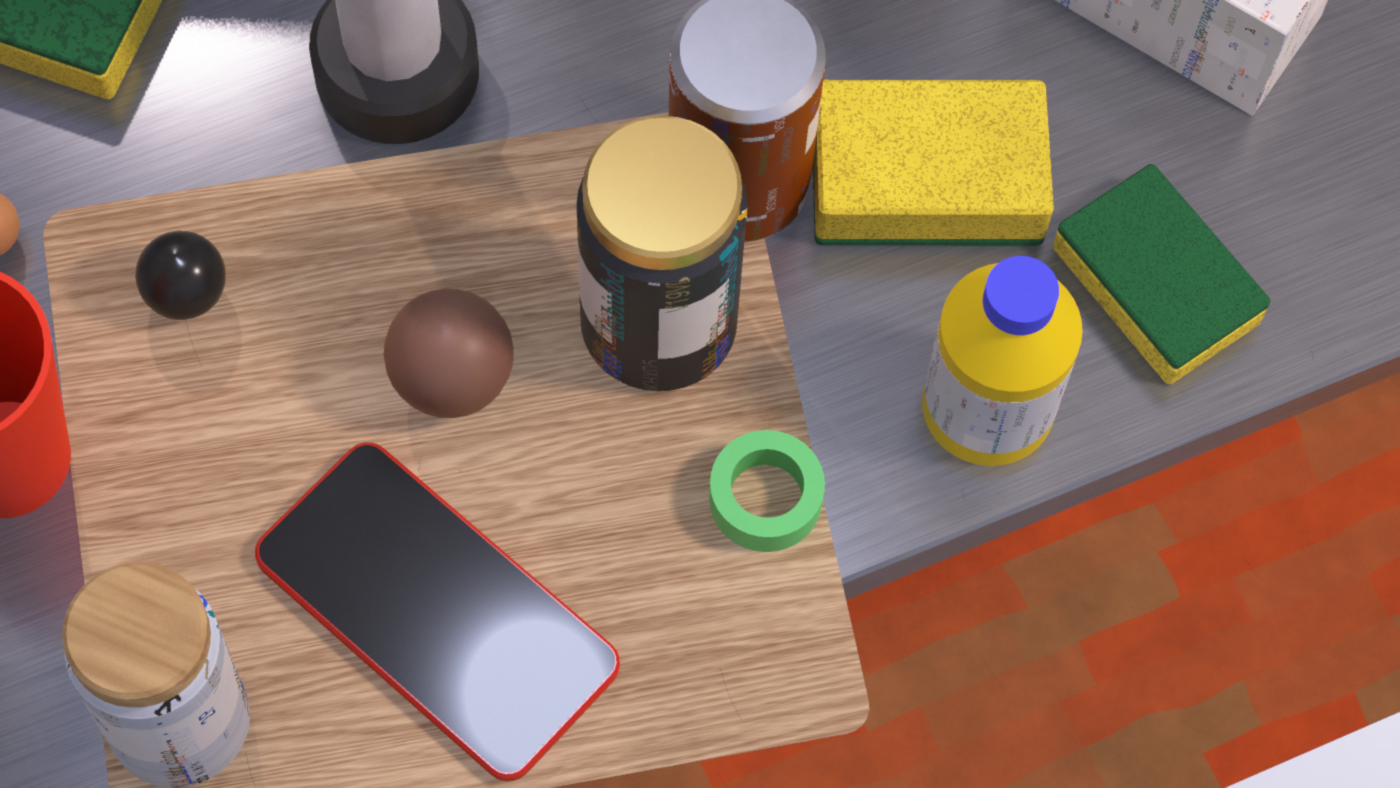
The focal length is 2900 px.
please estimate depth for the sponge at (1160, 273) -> 1.30 metres.
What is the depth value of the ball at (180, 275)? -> 1.27 metres.
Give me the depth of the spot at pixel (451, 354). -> 1.24 metres.
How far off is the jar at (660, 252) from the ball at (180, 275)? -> 0.24 metres.
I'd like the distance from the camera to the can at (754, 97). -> 1.22 metres.
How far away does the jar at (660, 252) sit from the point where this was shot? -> 1.17 metres.
